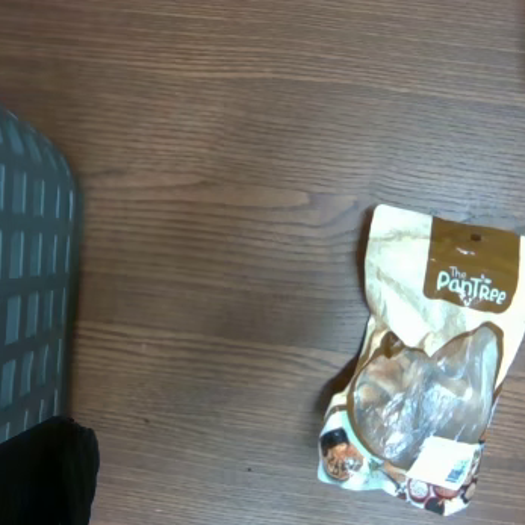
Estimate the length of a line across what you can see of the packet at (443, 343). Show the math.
Actual span ≈ 21.2 cm
Endpoints: (406, 499), (472, 226)
Span in the image = √((472 − 406)² + (499 − 226)²) = 281 px
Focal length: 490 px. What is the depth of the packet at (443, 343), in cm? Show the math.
Distance from the camera = focal length × actual span / span in the image = 490 × 21.2 / 281 = 37.0 cm
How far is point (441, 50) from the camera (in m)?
0.39
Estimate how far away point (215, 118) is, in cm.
39.0
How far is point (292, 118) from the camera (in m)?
0.39
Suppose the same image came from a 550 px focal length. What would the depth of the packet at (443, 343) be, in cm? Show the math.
Distance from the camera = focal length × actual span / span in the image = 550 × 21.2 / 281 = 41.5 cm
